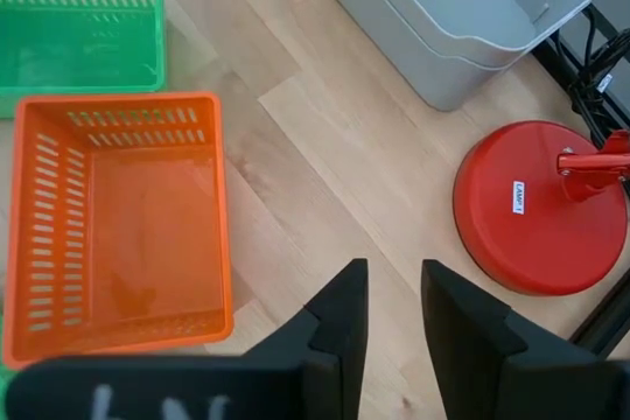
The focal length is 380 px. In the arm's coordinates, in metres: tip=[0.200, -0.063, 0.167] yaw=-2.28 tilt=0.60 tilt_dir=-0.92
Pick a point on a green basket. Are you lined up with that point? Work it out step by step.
Green basket: pixel (79, 47)
Where the gripper would land, going straight down: (341, 290)
Error right in the image ~ -0.208 m
Error up in the image ~ 0.184 m
Image right, in the arm's axes = (cos(yaw), sin(yaw)) = (cos(-2.28), sin(-2.28)) = (-0.651, -0.759)
Image up, in the arm's axes = (-sin(yaw), cos(yaw)) = (0.759, -0.651)
Move = error right * image right + error up * image up = -0.208 * (-0.651, -0.759) + 0.184 * (0.759, -0.651) = (0.275, 0.038) m
Goal = tip + move = (0.200, -0.063) + (0.275, 0.038) = (0.475, -0.025) m
Length of the move = sqrt(0.275**2 + 0.038**2) = 0.278 m
Lined up (within 0.02 m)? 0.278 >= 0.02, so no
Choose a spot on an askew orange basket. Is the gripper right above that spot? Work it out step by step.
Askew orange basket: pixel (119, 285)
Where the gripper would land, going straight down: (341, 290)
Error right in the image ~ -0.155 m
Error up in the image ~ 0.003 m
Image right, in the arm's axes = (cos(yaw), sin(yaw)) = (cos(-2.28), sin(-2.28)) = (-0.651, -0.759)
Image up, in the arm's axes = (-sin(yaw), cos(yaw)) = (0.759, -0.651)
Move = error right * image right + error up * image up = -0.155 * (-0.651, -0.759) + 0.003 * (0.759, -0.651) = (0.103, 0.116) m
Goal = tip + move = (0.200, -0.063) + (0.103, 0.116) = (0.303, 0.053) m
Length of the move = sqrt(0.103**2 + 0.116**2) = 0.155 m
Lined up (within 0.02 m)? 0.155 >= 0.02, so no
